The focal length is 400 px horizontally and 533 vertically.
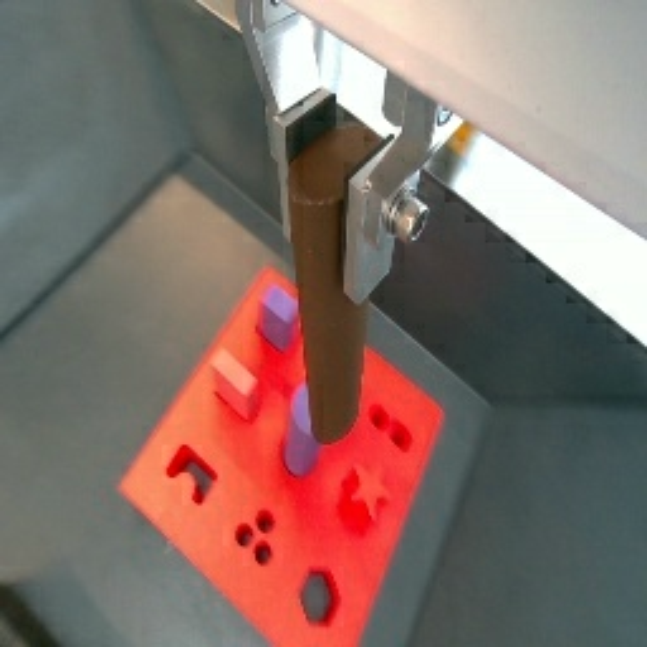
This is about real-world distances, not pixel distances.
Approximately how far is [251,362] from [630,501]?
359 millimetres

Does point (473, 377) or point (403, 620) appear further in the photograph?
point (473, 377)

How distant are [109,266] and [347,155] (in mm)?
443

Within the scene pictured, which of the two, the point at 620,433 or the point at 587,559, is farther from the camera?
the point at 620,433

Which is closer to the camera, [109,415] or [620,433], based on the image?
[620,433]

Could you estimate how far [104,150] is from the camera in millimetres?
496

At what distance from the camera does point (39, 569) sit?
14.29 inches

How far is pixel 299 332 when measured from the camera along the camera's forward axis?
1.419ft

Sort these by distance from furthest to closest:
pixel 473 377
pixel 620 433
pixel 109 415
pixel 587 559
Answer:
1. pixel 473 377
2. pixel 109 415
3. pixel 620 433
4. pixel 587 559

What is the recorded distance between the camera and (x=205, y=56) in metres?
0.490

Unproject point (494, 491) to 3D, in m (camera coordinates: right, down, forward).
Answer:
(0.190, 0.135, 0.420)

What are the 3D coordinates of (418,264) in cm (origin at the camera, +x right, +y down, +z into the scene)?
(11.9, -5.2, 45.9)

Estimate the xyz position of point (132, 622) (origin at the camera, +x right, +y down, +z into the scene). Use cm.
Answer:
(-16.8, 20.6, 35.8)

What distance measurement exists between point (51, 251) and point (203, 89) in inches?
9.44

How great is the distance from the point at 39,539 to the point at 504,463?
0.476 meters

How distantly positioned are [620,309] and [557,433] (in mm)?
111

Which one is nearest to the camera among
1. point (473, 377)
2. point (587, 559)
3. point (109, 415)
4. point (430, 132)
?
point (430, 132)

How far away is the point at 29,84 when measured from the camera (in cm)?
44.0

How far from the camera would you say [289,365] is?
417mm

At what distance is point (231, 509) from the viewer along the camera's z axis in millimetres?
358

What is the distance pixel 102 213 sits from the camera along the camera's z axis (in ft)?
1.627

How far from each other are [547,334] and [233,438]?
0.332 metres

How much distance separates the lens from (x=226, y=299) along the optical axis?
19.32 inches
